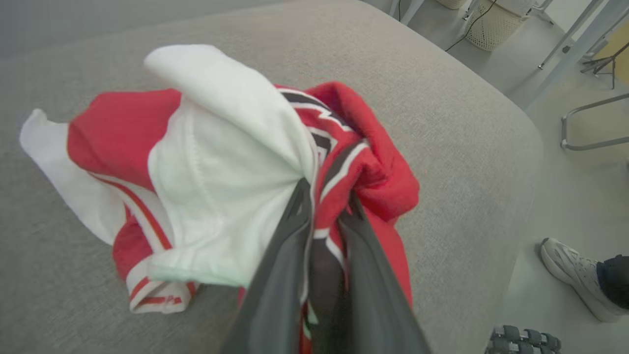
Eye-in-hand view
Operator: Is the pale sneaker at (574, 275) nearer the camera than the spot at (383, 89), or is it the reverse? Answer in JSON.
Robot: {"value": "spot at (383, 89)"}
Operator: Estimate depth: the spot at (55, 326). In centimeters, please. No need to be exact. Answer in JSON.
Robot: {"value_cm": 11}
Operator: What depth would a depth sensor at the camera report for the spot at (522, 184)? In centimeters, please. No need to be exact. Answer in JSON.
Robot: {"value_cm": 31}
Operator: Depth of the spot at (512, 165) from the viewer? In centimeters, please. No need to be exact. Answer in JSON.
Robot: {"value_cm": 33}
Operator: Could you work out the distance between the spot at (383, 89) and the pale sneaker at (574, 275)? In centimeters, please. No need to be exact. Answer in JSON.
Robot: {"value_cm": 90}
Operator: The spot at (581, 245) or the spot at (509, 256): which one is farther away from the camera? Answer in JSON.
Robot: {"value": "spot at (581, 245)"}
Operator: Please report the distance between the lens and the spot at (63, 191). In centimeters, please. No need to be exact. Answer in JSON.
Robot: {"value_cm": 14}
